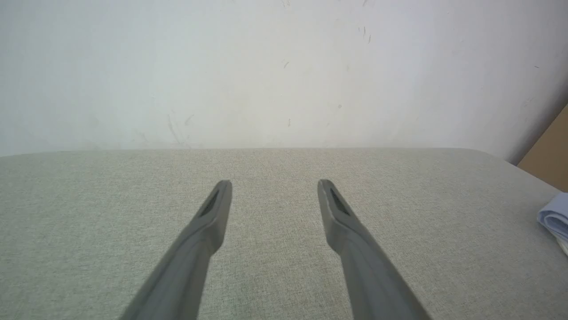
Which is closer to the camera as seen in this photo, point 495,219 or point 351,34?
point 495,219

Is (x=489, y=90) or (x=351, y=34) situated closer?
(x=351, y=34)

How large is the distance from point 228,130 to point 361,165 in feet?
1.021

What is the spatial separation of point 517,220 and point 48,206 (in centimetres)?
55.3

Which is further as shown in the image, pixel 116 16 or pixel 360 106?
pixel 360 106

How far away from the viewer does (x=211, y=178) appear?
0.290m

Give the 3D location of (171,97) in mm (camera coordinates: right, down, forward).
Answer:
(-228, -116, 446)

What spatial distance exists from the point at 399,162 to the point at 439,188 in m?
0.076

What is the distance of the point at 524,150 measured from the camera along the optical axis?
0.868m

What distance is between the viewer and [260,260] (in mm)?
192

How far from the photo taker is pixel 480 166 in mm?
385

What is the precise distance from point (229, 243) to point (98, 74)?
16.38 inches

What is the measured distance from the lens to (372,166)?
0.350 m

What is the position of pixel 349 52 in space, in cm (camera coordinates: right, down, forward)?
(15.1, -23.0, 48.9)

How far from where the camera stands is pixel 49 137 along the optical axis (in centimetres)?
42.1

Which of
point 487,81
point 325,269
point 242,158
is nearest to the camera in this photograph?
point 325,269

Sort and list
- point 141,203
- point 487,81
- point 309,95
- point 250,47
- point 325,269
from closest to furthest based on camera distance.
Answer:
point 325,269
point 141,203
point 250,47
point 309,95
point 487,81

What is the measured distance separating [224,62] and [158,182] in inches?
10.89

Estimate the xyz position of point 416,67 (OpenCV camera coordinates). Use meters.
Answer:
(0.344, -0.223, 0.551)

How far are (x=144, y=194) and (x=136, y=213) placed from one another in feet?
0.101

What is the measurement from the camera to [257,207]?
246 millimetres

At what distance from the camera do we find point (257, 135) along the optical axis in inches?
21.30

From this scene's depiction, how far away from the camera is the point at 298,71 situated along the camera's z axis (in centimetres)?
48.4
